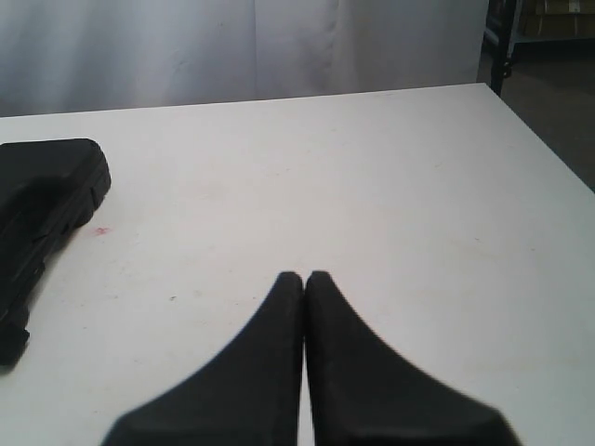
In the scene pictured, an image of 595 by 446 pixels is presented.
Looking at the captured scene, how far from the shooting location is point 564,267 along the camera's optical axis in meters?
0.37

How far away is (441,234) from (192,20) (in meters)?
0.56

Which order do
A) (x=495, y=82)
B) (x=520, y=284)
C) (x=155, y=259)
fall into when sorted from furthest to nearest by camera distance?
1. (x=495, y=82)
2. (x=155, y=259)
3. (x=520, y=284)

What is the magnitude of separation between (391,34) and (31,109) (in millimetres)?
657

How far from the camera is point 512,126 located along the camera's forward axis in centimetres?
56.8

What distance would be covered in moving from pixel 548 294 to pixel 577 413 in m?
0.10

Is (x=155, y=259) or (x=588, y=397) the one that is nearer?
(x=588, y=397)

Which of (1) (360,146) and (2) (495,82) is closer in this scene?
(1) (360,146)

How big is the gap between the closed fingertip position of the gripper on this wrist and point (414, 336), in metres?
0.23

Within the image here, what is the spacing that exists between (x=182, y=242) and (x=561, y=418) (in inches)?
12.25

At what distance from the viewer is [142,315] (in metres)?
0.35

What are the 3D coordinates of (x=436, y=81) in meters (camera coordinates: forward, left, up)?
(0.840, -0.255, 0.225)

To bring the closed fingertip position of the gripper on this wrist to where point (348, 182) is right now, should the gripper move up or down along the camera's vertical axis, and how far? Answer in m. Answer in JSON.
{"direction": "up", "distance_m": 0.057}

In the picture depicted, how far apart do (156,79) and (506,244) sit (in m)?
0.64

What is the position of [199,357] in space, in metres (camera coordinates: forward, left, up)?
(0.318, 0.067, -0.105)

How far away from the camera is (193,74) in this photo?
0.80 meters

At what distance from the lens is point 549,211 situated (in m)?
0.43

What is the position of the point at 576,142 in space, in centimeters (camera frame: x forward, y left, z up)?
(184.1, -111.5, 24.8)

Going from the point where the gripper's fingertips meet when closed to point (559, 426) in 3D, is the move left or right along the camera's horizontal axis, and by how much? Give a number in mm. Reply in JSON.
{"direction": "right", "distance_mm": 150}

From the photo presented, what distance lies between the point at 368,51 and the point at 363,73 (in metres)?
0.04

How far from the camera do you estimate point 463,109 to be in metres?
0.62

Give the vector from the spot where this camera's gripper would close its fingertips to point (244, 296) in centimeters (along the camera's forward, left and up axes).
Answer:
(24.0, 4.3, -3.9)

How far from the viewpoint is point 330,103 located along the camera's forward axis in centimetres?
65.5

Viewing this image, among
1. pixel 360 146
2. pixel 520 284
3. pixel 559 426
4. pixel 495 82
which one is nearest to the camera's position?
pixel 559 426

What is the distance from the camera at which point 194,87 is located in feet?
2.67

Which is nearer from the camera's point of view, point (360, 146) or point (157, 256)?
point (157, 256)

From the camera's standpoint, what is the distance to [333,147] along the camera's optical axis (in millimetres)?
549
